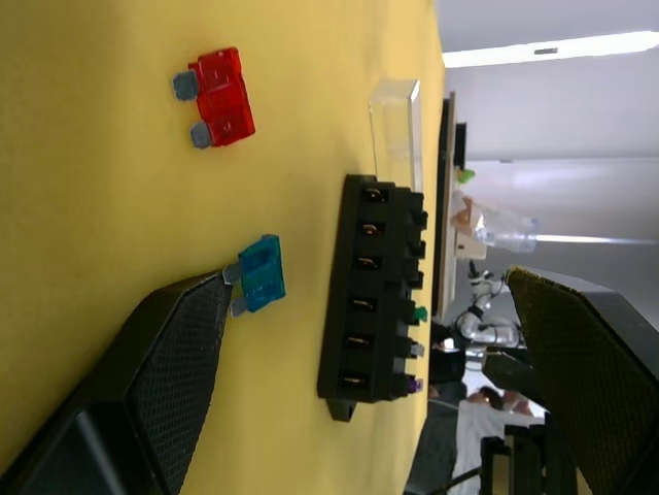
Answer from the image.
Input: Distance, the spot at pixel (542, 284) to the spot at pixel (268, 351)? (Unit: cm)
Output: About 7.5 centimeters
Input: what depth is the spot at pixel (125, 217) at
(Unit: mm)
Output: About 69 millimeters
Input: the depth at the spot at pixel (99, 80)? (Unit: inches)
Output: About 2.5 inches
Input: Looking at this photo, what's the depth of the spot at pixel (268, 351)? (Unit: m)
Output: About 0.118 meters
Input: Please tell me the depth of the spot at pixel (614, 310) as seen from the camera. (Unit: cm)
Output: About 6.7 centimeters
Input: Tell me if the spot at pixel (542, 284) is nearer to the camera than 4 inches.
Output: Yes
